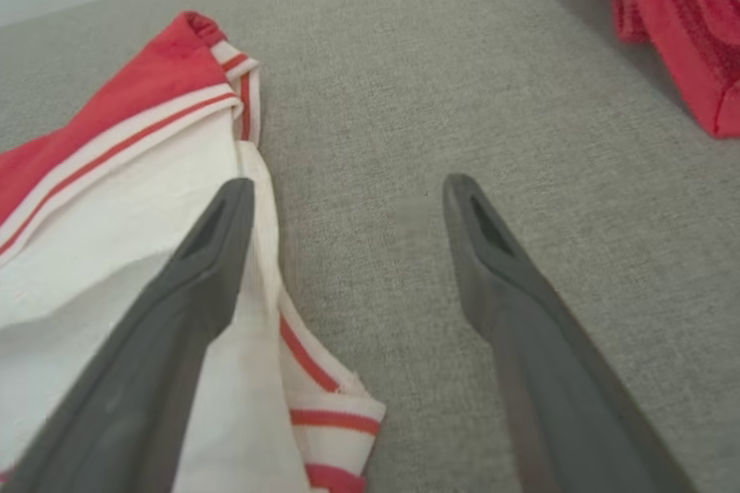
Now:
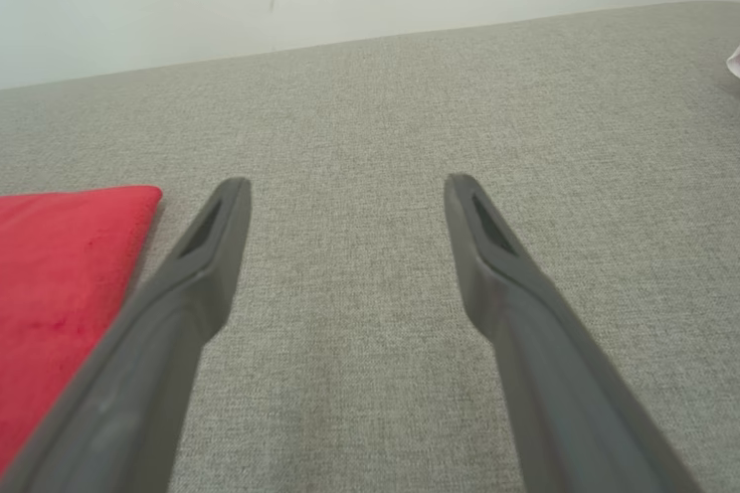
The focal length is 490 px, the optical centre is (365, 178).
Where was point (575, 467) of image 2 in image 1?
on the gripper
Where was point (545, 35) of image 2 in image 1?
out of view
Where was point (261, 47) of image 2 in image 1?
out of view
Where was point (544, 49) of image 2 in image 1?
out of view
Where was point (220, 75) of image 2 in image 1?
[18, 37]
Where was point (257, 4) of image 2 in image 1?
out of view
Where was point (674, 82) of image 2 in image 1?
out of view
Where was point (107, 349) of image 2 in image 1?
on the gripper
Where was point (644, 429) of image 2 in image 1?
on the gripper
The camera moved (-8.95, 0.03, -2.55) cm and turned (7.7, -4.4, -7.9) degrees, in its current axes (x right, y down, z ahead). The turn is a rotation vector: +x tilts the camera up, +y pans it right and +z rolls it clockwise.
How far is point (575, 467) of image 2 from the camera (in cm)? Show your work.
In image 1: it moves with the camera, so can't triangulate
Depth ≈ 5.7 cm
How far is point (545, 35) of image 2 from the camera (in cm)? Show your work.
In image 1: out of view, so can't triangulate
Depth ≈ 39.1 cm
